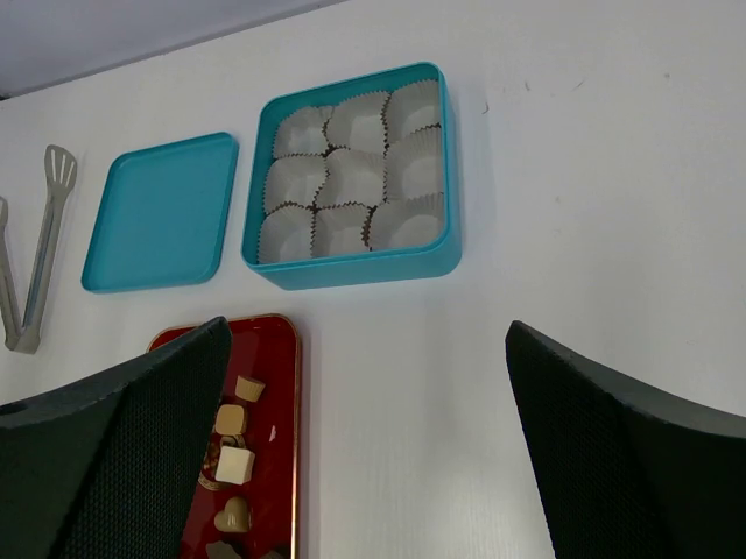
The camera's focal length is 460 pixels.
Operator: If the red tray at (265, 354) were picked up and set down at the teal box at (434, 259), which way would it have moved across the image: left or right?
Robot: right
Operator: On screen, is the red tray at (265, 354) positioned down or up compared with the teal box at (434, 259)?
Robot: down
